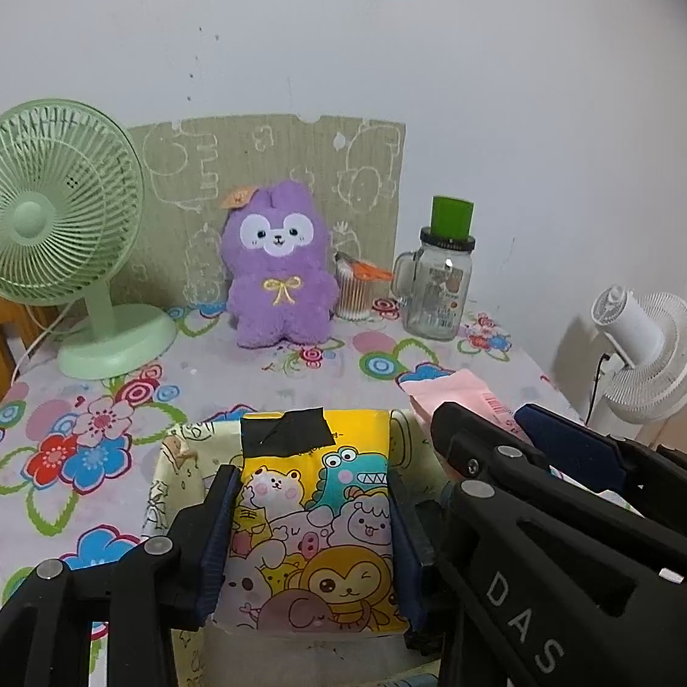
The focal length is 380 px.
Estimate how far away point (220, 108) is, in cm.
39.8
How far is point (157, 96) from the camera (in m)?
0.370
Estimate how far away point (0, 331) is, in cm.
51.2
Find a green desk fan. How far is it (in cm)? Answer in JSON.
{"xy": [46, 203], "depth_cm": 24.4}
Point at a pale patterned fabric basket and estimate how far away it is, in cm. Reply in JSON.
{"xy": [167, 483], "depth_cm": 17.9}
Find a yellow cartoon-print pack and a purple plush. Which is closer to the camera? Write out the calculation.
Yellow cartoon-print pack: at (314, 531), depth ≈ 9.5 cm
Purple plush: at (278, 275), depth ≈ 42.7 cm
Compare the depths: 9.5 < 42.7
Answer: yellow cartoon-print pack
